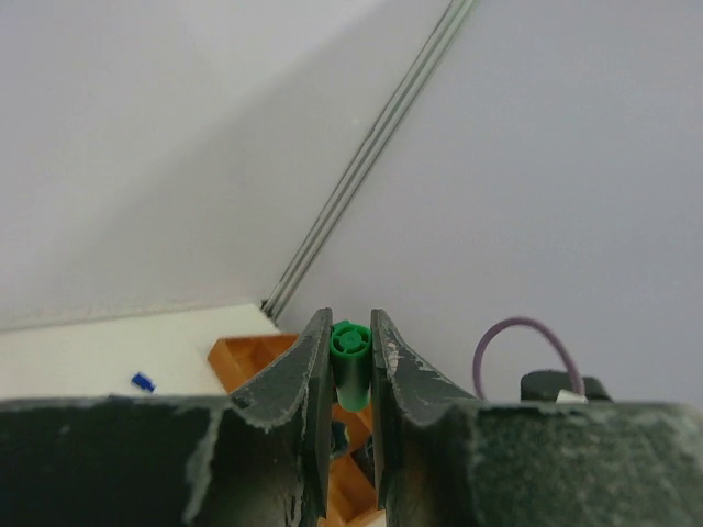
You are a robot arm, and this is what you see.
Report the point-to-point distance between the point at column 21, row 339 and the small green cap near column 350, row 370. About 60.3 centimeters.
Please determine whether the small green cap near column 350, row 370 is closer to the camera than the point at column 310, row 213. (yes/no) Yes.
Given 92 centimeters, is the point at column 85, row 239 nearer the camera than that? (yes/no) Yes.
Given the point at column 192, row 206 and the point at column 21, row 339, return the one farther from the camera. The point at column 192, row 206.
